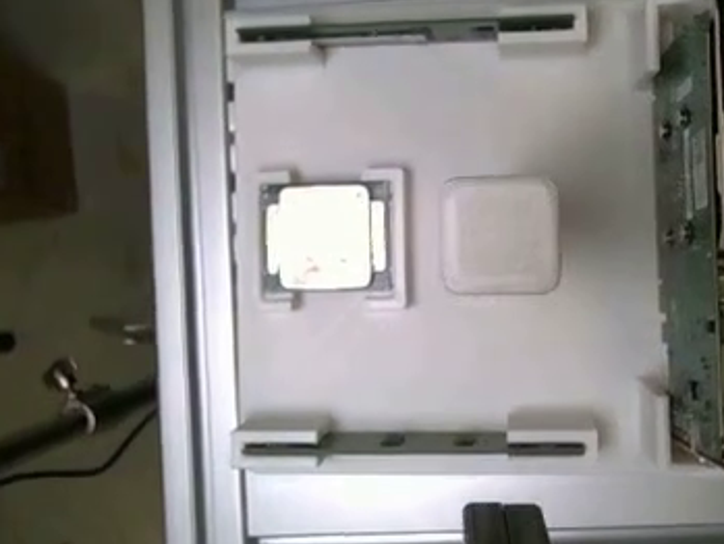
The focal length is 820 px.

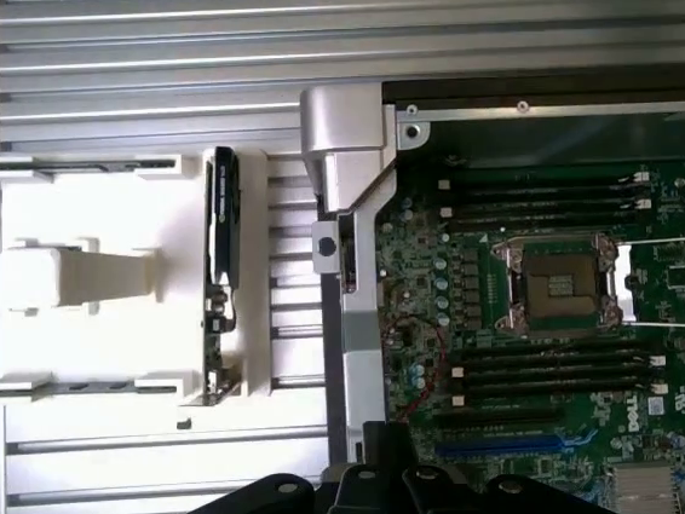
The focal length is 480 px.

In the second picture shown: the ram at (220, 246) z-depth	300 millimetres
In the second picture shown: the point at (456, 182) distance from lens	360 millimetres
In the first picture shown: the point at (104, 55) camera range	1295 millimetres
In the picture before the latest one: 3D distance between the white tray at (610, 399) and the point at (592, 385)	10 millimetres
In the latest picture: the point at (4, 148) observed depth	386 millimetres
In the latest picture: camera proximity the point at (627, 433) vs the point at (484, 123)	the point at (484, 123)
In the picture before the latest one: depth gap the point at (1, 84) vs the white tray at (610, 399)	809 millimetres
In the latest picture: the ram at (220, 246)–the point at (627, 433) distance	329 millimetres
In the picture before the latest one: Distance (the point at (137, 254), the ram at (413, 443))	1026 millimetres
